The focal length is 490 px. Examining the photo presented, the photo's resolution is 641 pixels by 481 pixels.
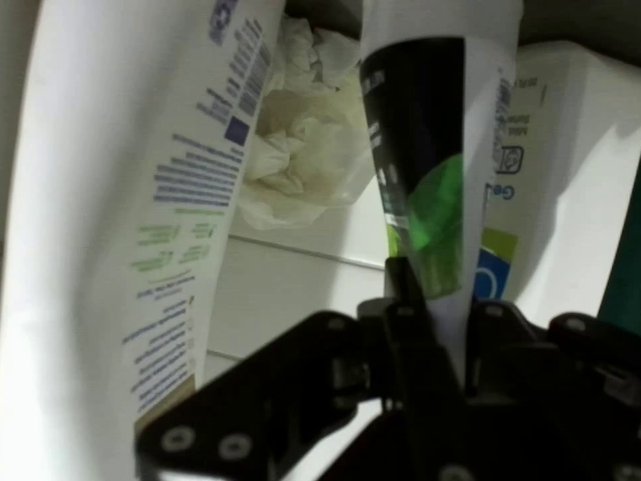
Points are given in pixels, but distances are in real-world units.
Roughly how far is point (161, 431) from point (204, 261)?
0.105 metres

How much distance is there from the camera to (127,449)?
13.8cm

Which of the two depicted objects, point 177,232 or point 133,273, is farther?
point 177,232

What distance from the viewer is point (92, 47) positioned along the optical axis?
0.112m

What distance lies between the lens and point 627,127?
6.76 inches

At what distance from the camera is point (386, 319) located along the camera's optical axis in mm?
127

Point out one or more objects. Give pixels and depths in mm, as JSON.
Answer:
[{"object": "big white bottle", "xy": [127, 220], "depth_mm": 127}]

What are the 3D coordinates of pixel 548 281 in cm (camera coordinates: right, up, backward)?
(8.1, -1.5, -17.1)

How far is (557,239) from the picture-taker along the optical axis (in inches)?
6.68

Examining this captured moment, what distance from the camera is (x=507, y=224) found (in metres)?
0.178

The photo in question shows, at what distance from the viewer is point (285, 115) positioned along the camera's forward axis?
0.227 meters

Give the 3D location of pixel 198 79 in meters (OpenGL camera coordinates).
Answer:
(-0.034, 0.045, -0.137)

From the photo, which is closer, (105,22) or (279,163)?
(105,22)

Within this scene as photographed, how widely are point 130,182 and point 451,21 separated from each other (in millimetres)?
89

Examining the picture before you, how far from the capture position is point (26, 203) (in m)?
0.111

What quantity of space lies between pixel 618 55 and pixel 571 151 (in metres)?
0.046

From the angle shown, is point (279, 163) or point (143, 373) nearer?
point (143, 373)

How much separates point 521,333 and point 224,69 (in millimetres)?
112
